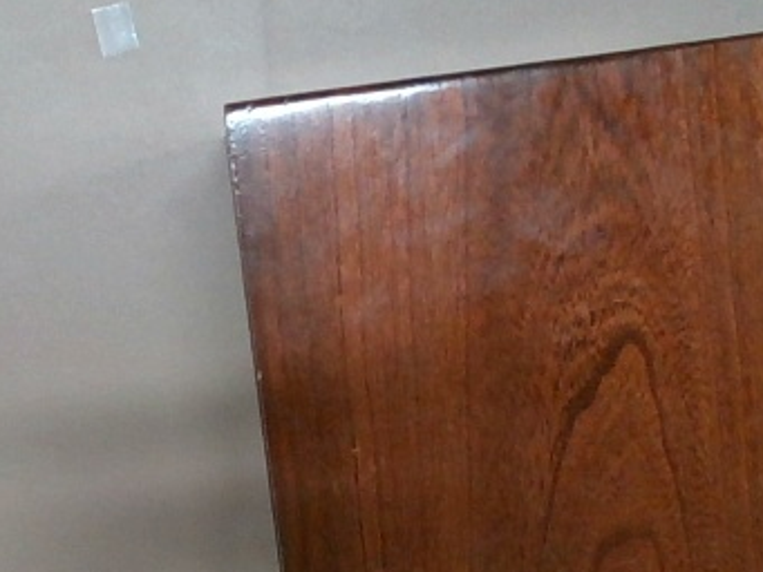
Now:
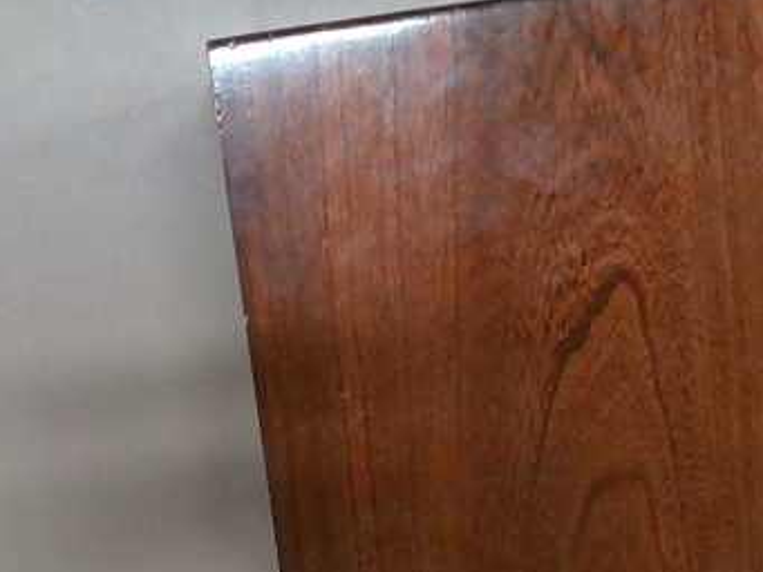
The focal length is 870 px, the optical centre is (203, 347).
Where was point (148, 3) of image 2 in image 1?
[162, 60]
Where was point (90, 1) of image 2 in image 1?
[106, 57]
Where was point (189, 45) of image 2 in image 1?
[201, 101]
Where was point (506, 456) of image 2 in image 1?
[516, 513]
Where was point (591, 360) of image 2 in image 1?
[600, 419]
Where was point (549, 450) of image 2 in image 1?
[559, 507]
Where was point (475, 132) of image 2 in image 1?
[485, 195]
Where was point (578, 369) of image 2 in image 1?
[587, 427]
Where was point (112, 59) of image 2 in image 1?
[126, 113]
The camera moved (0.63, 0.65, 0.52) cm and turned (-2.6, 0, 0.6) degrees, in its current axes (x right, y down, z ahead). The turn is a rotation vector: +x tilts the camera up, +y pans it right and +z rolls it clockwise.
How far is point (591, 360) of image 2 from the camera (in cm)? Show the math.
Same point in image 1: (600, 419)
Lens distortion: small
With the camera's turn undone = (600, 419) rotated by (2.6, 0, -0.6) degrees = (599, 375)
Disparity in y = 375 - 360 = 15 px
Pixels from centre = 375 - 347 = 28 px
Depth = (focal length × move down - pixels from centre × move ahead) / disparity = (870 × 0.65 - 28 × 0.52) / 15 = (565.5 - 14.56) / 15 = 550.94 / 15 = 36.7 cm
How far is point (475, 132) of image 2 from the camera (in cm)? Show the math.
Same point in image 1: (485, 195)
Lens distortion: small
With the camera's turn undone = (485, 195) rotated by (2.6, 0, -0.6) degrees = (486, 151)
Disparity in y = 151 - 132 = 19 px
Pixels from centre = 151 - 347 = -196 px
Depth = (focal length × move down - pixels from centre × move ahead) / disparity = (870 × 0.65 - (-196) × 0.52) / 19 = (565.5 - (-101.92)) / 19 = 667.42 / 19 = 35.1 cm
